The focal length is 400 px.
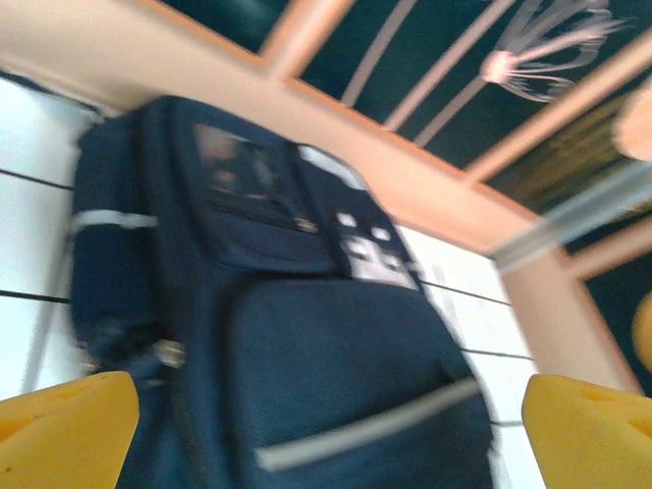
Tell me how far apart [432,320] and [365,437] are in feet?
0.495

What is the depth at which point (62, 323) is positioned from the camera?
281mm

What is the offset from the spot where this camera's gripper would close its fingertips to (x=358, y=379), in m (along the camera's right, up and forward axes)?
(0.022, -0.057, 0.183)

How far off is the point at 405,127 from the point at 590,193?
40.9cm

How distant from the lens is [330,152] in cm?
51.7

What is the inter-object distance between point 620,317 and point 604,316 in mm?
23

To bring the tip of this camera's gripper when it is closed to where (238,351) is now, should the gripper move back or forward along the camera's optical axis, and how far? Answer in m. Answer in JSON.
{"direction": "forward", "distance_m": 0.146}

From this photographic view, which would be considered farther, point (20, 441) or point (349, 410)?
point (349, 410)

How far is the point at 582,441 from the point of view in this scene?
7.5 centimetres

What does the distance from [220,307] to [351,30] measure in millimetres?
307

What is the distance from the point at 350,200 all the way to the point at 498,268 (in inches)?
20.22

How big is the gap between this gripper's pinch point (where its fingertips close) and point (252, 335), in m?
0.165

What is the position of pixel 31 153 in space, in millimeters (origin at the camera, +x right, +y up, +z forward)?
(-242, 77, 329)

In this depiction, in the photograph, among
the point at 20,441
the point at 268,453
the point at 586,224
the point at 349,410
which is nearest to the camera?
the point at 20,441

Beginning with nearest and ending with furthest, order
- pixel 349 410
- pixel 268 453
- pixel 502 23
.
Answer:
pixel 268 453, pixel 349 410, pixel 502 23

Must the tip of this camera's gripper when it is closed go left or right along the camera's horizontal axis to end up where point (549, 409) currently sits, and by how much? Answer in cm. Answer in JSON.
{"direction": "right", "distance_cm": 4.7}

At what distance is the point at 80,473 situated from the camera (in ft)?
0.243

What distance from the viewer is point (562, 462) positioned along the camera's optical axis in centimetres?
8.1

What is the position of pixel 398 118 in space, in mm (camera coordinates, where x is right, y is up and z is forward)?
(93, 160, 501)

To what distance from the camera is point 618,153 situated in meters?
0.620

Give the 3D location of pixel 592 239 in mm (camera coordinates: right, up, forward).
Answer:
(478, 12, 712)

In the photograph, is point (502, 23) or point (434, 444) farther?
point (502, 23)

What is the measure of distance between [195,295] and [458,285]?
1.670 ft

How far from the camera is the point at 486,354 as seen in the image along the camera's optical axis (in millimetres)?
604

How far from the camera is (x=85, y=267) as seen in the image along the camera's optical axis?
24.3 cm

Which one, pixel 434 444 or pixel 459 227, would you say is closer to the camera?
pixel 434 444

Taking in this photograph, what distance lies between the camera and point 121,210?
269mm
